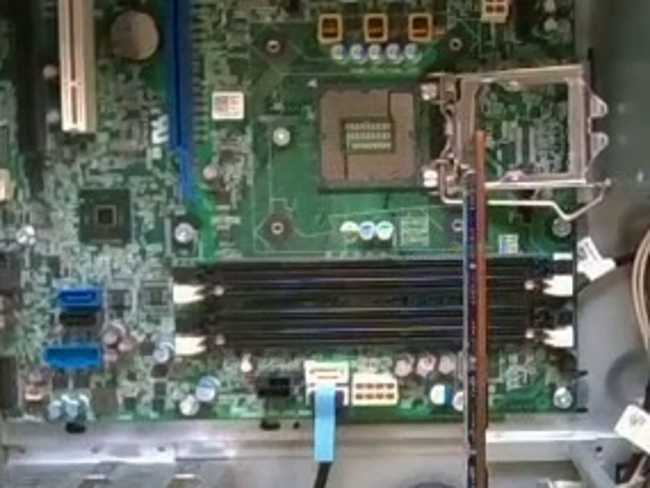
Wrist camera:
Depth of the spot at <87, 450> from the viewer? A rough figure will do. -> about 40 centimetres
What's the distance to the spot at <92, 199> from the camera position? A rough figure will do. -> about 39 centimetres
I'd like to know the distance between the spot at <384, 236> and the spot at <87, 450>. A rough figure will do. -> about 16 centimetres
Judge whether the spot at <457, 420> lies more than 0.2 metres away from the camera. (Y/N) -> Y
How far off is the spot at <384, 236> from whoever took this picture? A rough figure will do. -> about 37 centimetres
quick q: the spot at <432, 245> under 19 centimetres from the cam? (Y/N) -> N
